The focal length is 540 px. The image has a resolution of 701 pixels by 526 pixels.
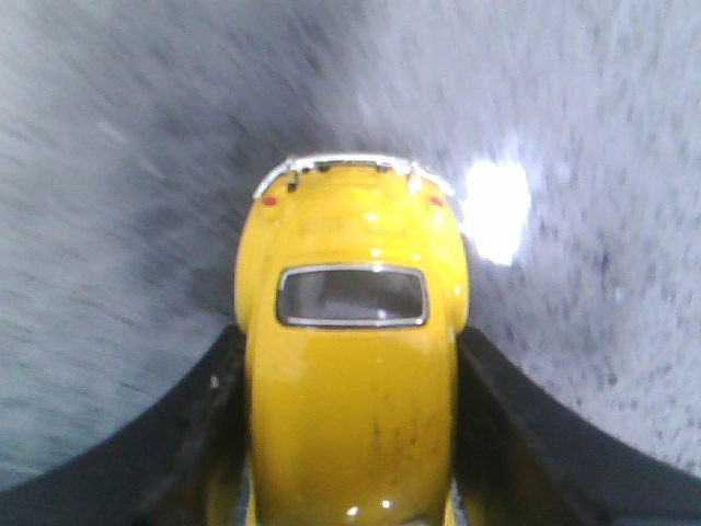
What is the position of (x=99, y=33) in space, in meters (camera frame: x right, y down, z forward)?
(-0.059, -0.049, 0.128)

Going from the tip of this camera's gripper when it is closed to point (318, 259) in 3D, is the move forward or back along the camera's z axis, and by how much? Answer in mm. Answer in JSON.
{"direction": "back", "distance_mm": 19}

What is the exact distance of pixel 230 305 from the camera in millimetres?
140

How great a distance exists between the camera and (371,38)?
12.5 centimetres

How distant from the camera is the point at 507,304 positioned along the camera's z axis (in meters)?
0.136

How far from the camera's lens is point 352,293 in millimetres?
95

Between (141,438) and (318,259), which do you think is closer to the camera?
(141,438)

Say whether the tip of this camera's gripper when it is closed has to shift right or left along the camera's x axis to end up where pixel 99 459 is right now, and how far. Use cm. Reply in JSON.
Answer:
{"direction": "left", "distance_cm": 3.2}

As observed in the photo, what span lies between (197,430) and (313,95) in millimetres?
81

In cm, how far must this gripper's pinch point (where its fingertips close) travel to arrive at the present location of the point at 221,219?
5.4

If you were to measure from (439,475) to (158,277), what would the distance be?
0.329ft

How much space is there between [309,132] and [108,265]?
0.203 ft

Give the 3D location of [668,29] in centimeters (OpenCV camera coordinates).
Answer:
(7.1, -4.7, 12.2)

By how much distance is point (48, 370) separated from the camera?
0.146 m

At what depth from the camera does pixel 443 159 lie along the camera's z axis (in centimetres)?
13.0

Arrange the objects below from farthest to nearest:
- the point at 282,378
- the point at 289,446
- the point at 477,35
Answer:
the point at 477,35, the point at 282,378, the point at 289,446

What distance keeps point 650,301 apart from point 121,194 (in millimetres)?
134

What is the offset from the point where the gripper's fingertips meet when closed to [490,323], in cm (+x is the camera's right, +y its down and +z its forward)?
(3.6, -1.2, 2.1)

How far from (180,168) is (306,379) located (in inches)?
2.76

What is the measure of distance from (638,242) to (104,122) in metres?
0.132

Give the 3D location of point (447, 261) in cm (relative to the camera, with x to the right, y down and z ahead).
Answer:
(1.9, 0.4, 10.5)

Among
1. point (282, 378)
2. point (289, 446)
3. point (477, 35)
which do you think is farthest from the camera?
point (477, 35)

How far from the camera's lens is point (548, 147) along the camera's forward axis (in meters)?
0.128

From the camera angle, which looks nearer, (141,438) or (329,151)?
(141,438)

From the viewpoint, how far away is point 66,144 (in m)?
0.133

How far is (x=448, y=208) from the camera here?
11.2 cm

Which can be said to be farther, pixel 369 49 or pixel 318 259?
pixel 369 49
